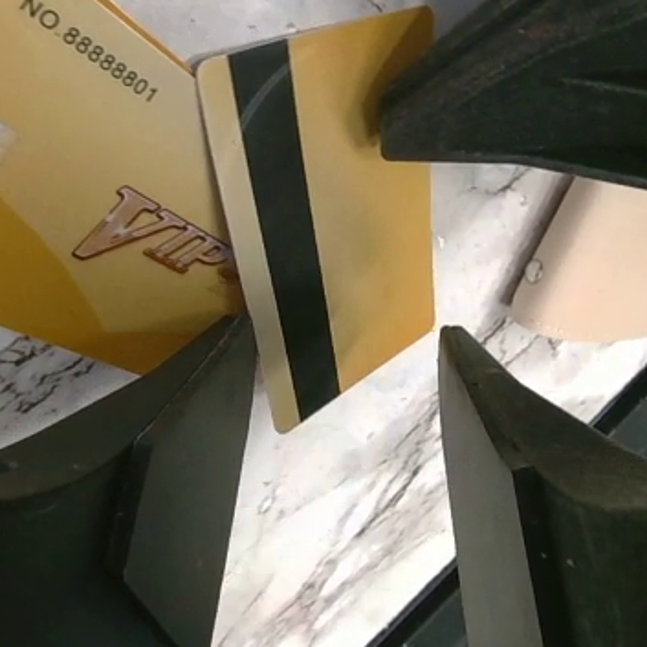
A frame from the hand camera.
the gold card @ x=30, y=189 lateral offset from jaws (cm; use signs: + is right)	-4.9
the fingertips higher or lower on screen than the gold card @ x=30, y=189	lower
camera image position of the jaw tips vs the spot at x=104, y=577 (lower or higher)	higher
